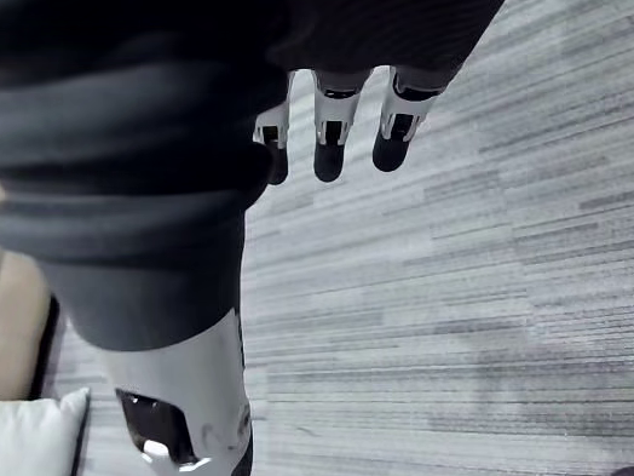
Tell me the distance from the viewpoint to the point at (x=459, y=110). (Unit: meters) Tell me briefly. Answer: 0.690 m.
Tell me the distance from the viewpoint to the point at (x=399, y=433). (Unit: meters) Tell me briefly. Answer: 0.574 m.
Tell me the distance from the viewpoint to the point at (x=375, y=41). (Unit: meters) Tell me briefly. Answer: 0.066 m.
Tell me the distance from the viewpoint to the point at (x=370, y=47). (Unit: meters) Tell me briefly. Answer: 0.067 m.
